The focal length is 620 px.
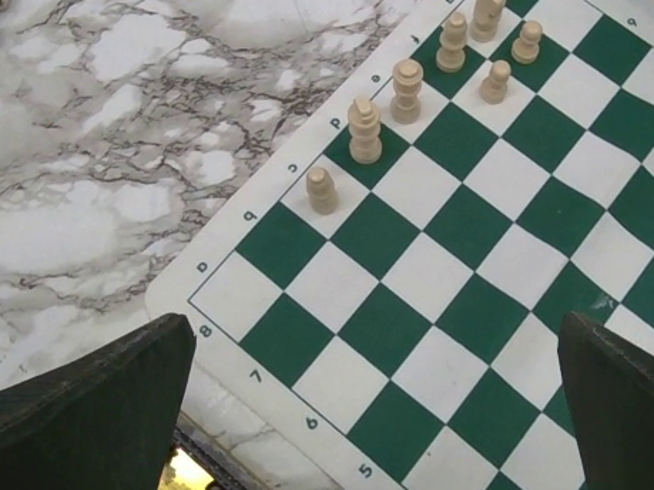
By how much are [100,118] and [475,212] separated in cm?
22.6

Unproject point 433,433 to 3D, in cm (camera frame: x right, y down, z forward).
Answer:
(5.5, 9.6, 30.9)

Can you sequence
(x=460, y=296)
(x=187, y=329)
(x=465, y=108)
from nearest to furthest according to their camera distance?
(x=187, y=329) → (x=460, y=296) → (x=465, y=108)

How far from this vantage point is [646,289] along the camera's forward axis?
1.047 ft

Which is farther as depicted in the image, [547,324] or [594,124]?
[594,124]

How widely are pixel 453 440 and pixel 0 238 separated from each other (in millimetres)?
271

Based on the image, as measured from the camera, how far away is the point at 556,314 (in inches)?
12.58

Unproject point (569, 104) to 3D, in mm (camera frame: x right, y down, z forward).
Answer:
(145, -84, 354)

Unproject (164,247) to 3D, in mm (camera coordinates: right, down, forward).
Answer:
(-88, 1, 354)

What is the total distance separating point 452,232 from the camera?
339 mm

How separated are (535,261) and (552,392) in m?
0.071

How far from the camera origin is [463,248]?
33.6cm

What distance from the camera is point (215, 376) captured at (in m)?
0.330

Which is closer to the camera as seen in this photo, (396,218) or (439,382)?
(439,382)

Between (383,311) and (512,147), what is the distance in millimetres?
122

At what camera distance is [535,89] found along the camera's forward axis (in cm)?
35.9

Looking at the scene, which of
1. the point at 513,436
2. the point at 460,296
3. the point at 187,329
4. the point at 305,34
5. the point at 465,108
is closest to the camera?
the point at 187,329

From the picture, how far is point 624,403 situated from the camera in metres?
0.100

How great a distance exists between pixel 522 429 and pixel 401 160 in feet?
0.531

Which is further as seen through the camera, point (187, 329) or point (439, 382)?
point (439, 382)

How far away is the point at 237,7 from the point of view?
15.51 inches

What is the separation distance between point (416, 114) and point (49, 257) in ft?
0.722

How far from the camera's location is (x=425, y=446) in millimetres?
307
